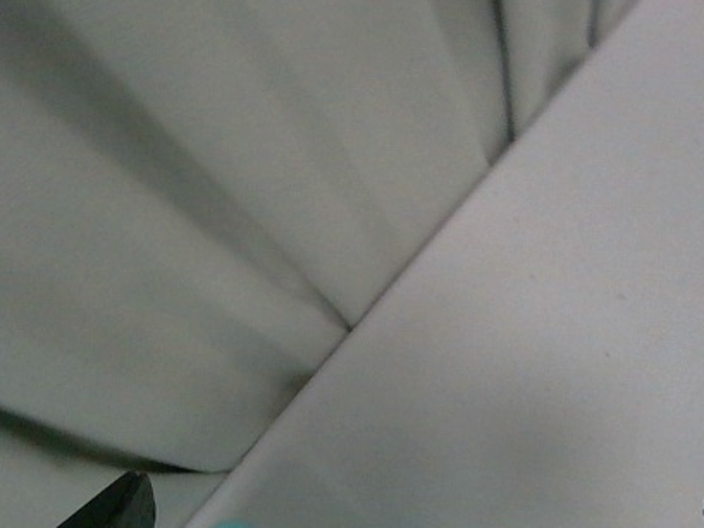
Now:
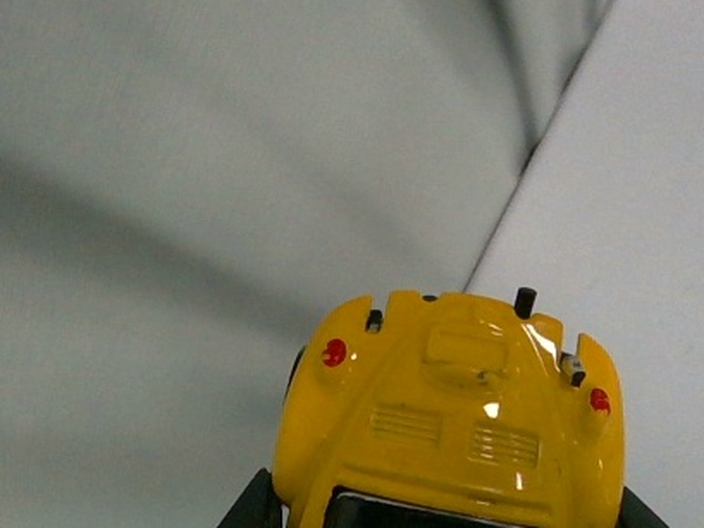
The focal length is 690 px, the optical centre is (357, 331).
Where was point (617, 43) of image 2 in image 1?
[614, 61]
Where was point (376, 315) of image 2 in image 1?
moved
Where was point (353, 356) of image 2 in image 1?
moved
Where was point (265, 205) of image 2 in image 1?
[198, 52]
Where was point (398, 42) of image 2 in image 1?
out of view
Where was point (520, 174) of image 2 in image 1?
[493, 163]
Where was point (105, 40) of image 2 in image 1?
out of view
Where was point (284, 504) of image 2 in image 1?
on the gripper
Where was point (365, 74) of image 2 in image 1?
out of view
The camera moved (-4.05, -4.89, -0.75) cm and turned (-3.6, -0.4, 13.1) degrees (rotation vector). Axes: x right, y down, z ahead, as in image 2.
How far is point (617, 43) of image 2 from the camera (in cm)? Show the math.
In image 1: (614, 61)
Lens distortion: small
Without the rotation = (614, 61) rotated by (3.6, 0.4, -13.1) degrees = (552, -45)
Shift in y = -45 − 43 = -88 px
Pixels from centre = -45 − 331 = -376 px
Depth = (focal length × move down − pixels from centre × move ahead) ÷ shift = (690 × (-4.89) − (-376) × (-0.75)) ÷ (-88) = (-3374.1 − 282) ÷ (-88) = -3656.1 ÷ (-88) = 41.5 cm
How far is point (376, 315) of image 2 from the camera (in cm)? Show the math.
In image 1: it moved, so can't triangulate
Depth ≈ 8.9 cm
